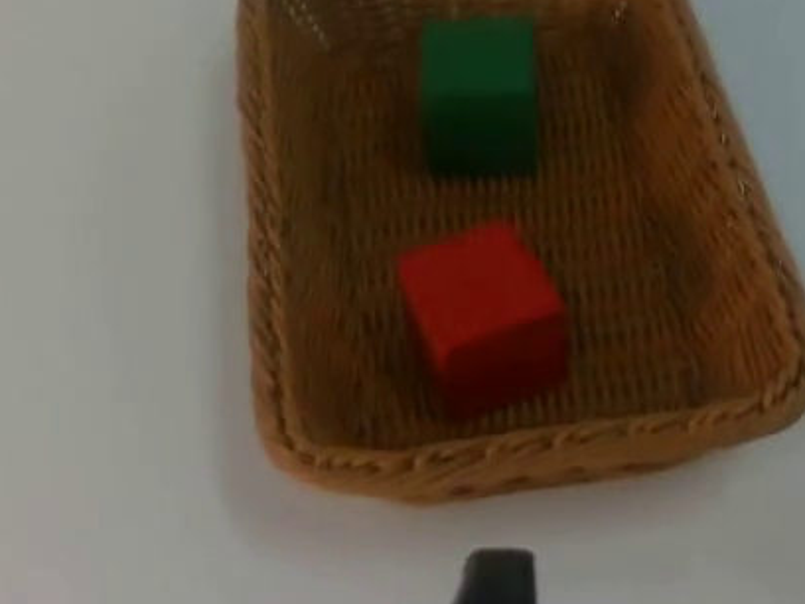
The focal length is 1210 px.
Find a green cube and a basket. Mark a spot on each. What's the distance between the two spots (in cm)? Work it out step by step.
Green cube: pixel (480, 109), depth: about 51.1 cm
Basket: pixel (642, 212), depth: about 53.1 cm
Difference in the image plane: about 8.3 cm
Depth difference = 53.1 - 51.1 = 2.0 cm
Total distance = sqrt(difference in the image plane^2 + depth difference^2) = sqrt(8.3^2 + 2.0^2) = 8.5 cm
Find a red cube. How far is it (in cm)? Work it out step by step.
Location: (490, 320)
Edges: (459, 235), (518, 399)
Apparent size = sqrt((518 - 459)^2 + (399 - 235)^2) = 174 px
Actual size: about 6.7 cm
Distance from the camera = focal length * actual size / apparent size = 1210 * 6.7 / 174 = 46.6 cm
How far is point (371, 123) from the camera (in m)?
0.569
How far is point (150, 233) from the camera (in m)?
0.547
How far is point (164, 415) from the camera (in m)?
0.488
